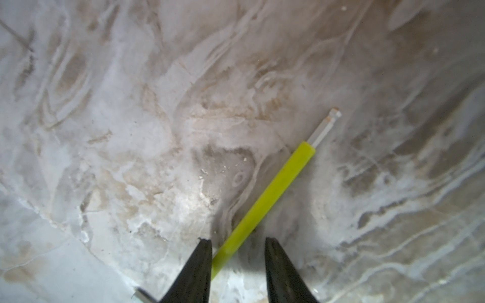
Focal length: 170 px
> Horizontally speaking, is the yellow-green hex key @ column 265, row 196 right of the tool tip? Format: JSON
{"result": true}
